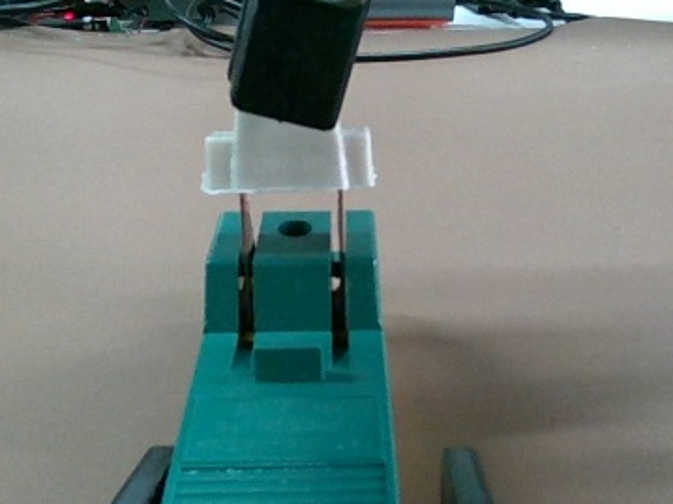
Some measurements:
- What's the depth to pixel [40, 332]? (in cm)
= 23.5
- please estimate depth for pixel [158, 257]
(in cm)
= 27.5
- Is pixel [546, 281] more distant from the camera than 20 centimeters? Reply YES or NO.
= YES.
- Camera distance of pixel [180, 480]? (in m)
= 0.134
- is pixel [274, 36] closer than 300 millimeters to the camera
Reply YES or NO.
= YES.
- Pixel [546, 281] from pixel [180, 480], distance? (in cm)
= 15.6
